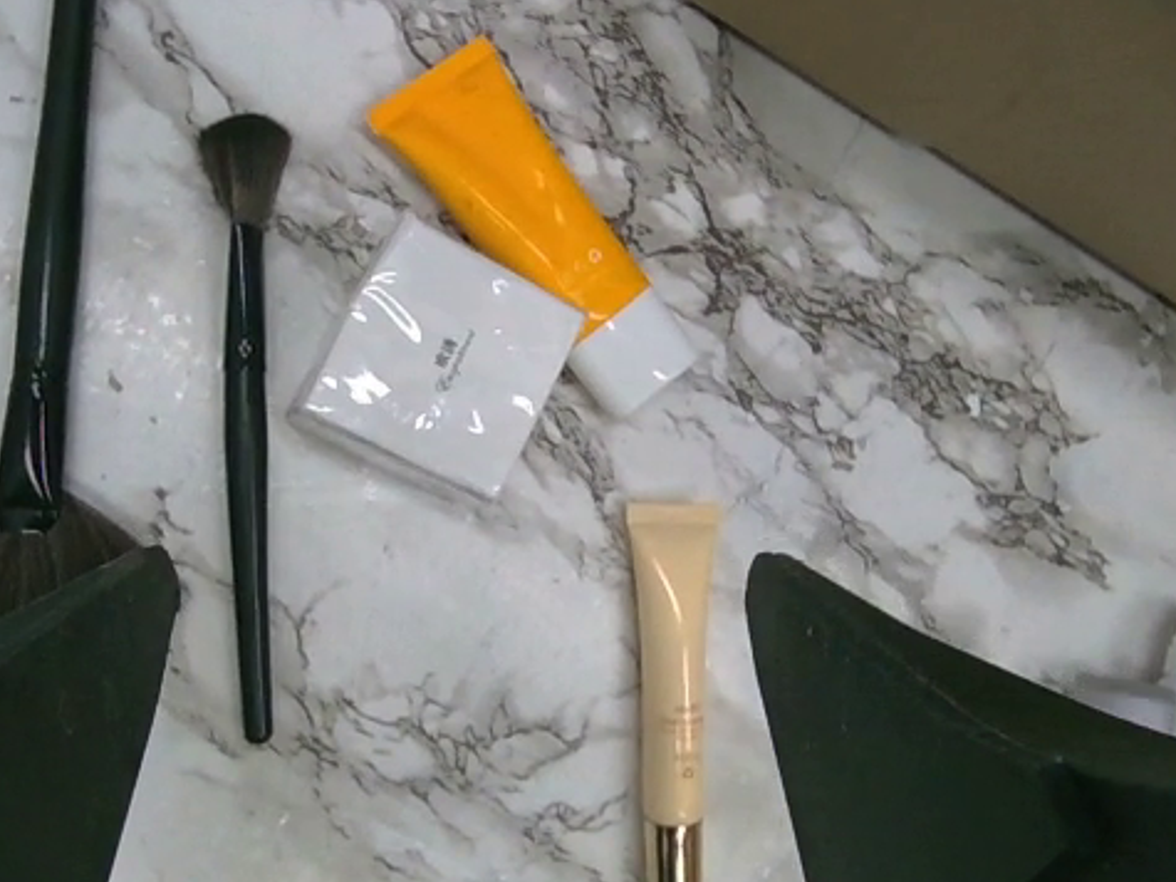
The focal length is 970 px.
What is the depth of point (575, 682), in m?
0.304
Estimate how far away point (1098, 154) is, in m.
0.299
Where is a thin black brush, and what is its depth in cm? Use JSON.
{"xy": [243, 149], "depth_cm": 26.4}
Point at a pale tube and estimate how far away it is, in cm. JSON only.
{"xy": [674, 533], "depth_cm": 30.3}
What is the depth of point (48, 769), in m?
0.109
